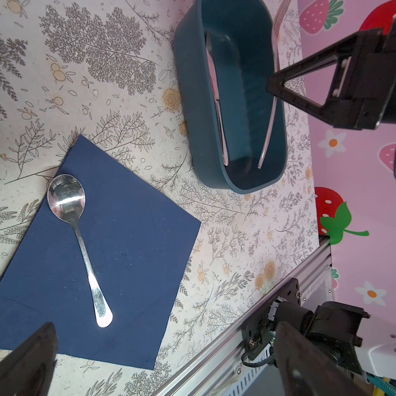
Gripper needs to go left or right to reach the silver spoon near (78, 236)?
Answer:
left
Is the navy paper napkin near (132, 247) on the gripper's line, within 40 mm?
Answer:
no
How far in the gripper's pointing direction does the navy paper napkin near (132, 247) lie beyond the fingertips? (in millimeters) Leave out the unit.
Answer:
164
